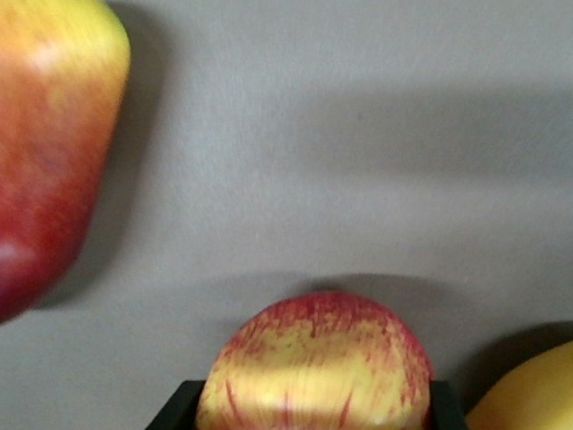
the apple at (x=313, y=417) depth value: 5.2 inches.
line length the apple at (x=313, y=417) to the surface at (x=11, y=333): 5.6 inches.
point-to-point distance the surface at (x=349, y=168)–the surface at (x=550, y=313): 3.5 inches.
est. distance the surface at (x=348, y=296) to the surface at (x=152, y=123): 3.7 inches.
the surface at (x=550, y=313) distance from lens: 7.0 inches.
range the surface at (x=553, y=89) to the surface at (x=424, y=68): 1.7 inches.
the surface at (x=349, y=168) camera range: 7.3 inches.
